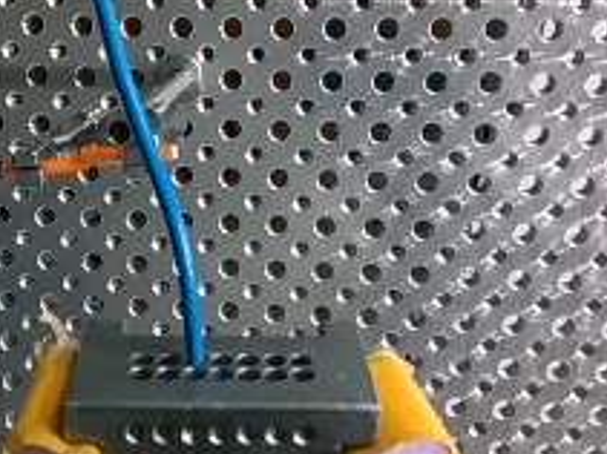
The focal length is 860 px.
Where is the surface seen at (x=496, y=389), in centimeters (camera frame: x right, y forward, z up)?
(8.2, 38.3, -7.0)

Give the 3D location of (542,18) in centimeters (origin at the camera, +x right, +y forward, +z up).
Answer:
(8.9, 34.0, 7.8)

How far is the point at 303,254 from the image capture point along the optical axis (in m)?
0.369

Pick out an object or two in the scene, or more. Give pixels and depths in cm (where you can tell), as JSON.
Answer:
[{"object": "thin blue cable", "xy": [182, 239]}, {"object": "slim metal post", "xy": [168, 87], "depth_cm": 30.3}, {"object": "dark grey perforated connector block", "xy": [225, 380]}, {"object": "perforated metal desk", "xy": [530, 170], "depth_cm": 35.6}]

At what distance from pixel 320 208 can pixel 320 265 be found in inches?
1.05

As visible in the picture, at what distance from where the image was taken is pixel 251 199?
363mm

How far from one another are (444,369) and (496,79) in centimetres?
12.4

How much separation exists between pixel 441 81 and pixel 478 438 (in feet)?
0.516

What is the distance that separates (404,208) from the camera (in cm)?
36.2

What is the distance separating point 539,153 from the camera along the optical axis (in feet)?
1.163

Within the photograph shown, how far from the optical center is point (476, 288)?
0.370m

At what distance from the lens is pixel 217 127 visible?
1.154 feet

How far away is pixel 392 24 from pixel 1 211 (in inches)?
7.18

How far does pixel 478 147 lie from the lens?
0.354 meters

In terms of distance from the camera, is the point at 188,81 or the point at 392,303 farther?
the point at 392,303

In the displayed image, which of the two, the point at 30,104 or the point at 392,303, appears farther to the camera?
the point at 392,303

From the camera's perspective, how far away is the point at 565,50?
344 millimetres
